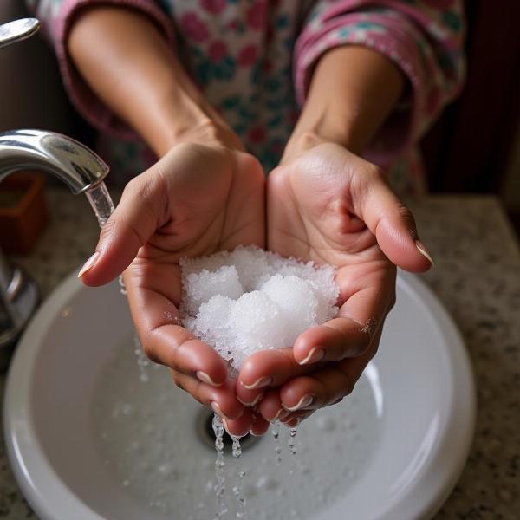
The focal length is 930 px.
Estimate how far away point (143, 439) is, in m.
0.601
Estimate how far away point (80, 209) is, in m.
0.751
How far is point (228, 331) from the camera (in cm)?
52.1
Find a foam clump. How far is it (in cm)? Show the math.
Position in the image: (254, 300)
Edges: (181, 303), (337, 295)
Span in pixels = √((337 - 181)² + (303 - 295)²) = 156 px
Physical span ≈ 9.0 cm
Depth = focal length · physical span / span in pixels = 930 · 9.0 / 156 = 53.7 cm
